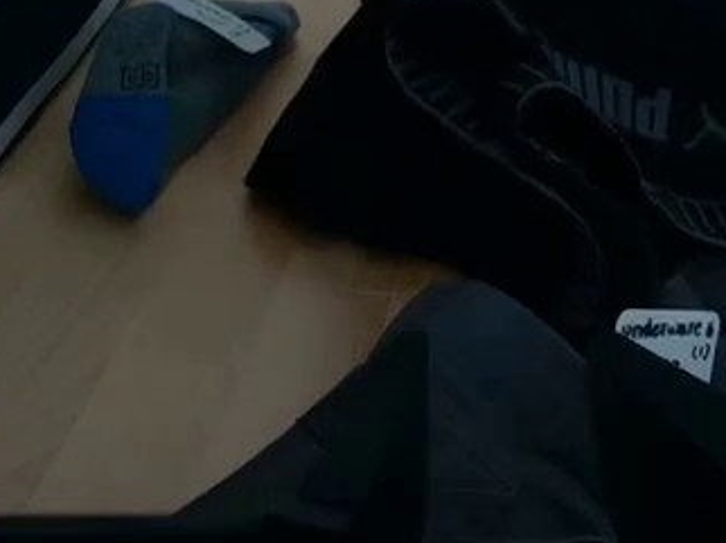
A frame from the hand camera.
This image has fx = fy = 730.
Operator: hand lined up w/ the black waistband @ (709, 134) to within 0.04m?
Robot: No.
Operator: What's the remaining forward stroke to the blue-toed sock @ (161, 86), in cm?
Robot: Still 19.1cm.
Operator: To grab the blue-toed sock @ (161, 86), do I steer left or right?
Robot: The answer is left.
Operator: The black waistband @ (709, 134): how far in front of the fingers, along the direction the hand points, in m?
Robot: It's 0.202m.
